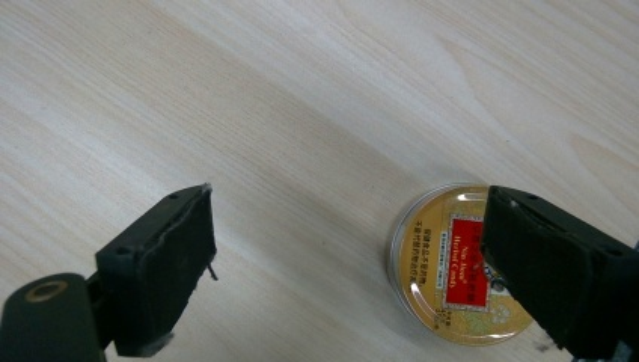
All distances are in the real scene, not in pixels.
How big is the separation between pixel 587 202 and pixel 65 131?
0.265m

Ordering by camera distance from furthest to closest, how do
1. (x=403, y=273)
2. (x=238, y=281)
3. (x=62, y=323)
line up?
(x=238, y=281)
(x=403, y=273)
(x=62, y=323)

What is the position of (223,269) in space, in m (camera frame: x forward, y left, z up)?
(0.158, 0.046, -0.043)

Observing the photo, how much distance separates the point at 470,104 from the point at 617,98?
0.264 ft

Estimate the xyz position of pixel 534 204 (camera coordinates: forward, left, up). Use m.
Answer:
(0.081, -0.054, -0.006)

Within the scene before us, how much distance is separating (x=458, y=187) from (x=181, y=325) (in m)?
0.143

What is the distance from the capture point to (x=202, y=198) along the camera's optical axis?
0.087 m

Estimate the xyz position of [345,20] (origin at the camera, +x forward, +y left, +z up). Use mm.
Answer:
(169, -14, 83)

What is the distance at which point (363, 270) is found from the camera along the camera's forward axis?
16.1cm

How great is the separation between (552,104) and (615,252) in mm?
140

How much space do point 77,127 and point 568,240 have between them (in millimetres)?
196

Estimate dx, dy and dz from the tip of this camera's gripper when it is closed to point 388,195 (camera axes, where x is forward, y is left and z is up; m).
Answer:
(0.051, -0.026, -0.001)

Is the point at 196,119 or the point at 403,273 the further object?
the point at 196,119

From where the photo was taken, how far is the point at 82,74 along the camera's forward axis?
0.160m

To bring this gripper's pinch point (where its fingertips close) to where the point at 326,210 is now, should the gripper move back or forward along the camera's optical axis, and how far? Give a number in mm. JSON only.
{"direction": "forward", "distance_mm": 50}

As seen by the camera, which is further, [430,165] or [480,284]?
[430,165]

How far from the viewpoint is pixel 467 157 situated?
16.7cm

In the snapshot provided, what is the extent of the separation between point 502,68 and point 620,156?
77 mm

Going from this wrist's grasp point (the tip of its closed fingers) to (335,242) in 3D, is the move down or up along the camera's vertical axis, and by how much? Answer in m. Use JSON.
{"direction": "down", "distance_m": 0.024}

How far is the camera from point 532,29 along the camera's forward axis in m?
0.174

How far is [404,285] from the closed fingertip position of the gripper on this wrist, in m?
0.052

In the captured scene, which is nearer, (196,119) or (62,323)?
(62,323)

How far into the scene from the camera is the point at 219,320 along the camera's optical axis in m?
0.156

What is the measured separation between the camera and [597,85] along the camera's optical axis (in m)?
0.173

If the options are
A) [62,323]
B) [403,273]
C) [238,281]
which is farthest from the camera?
[238,281]

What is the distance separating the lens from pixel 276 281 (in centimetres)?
15.9

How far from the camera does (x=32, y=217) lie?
6.11 inches
